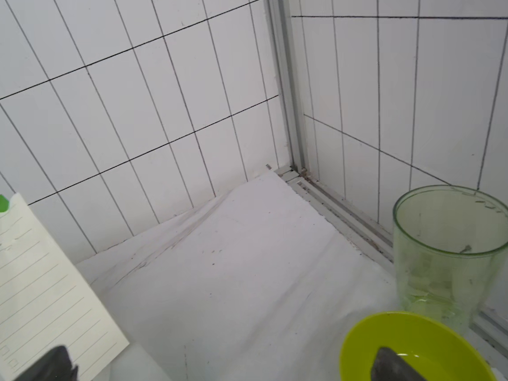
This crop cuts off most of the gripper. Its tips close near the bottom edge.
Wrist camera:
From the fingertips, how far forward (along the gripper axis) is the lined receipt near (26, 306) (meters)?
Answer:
about 0.092 m
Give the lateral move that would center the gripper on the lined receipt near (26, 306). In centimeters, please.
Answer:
left: 13.9 cm
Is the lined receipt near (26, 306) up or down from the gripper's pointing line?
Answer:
down
